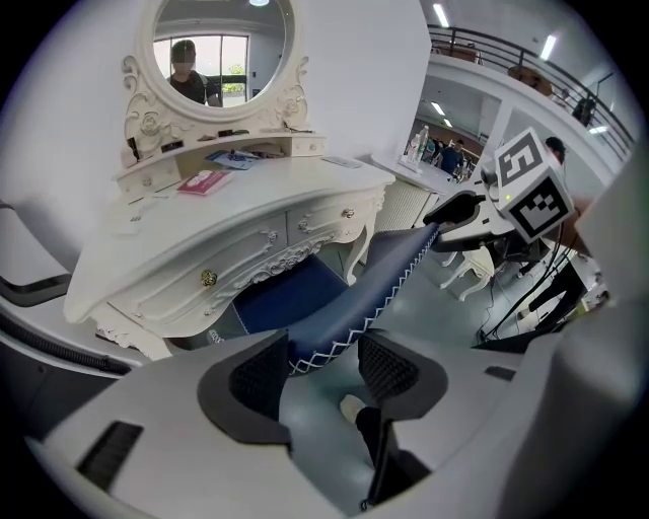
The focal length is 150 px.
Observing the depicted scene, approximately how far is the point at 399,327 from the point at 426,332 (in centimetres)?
22.6

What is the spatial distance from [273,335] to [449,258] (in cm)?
178.9

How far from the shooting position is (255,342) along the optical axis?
68 millimetres

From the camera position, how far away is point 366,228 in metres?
0.701

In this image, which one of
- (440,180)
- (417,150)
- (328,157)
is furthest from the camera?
(417,150)

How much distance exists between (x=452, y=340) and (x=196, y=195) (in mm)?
1553

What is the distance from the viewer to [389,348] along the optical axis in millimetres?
63

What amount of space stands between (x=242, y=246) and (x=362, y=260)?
103.1cm

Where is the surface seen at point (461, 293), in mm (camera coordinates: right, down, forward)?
(1239, 320, 1073)

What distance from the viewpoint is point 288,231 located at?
1.207 feet

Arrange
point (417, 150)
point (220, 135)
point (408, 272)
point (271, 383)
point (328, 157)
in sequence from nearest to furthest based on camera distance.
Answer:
point (271, 383) → point (408, 272) → point (220, 135) → point (328, 157) → point (417, 150)

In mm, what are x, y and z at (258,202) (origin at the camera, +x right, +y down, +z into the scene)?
(-120, -103, 261)

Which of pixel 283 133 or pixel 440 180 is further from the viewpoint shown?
pixel 440 180

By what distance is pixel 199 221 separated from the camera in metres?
0.204

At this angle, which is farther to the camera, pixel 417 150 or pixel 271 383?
pixel 417 150

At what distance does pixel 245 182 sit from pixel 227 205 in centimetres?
10.6

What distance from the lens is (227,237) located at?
0.244m

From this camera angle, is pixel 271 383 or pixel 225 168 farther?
pixel 225 168

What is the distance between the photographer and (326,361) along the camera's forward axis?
0.078 m

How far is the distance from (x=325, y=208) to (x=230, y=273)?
277 mm

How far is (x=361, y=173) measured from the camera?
47.8 cm

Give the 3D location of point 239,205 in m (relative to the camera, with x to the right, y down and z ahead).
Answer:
(-0.150, -0.094, 0.247)

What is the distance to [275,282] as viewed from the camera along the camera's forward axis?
540 millimetres
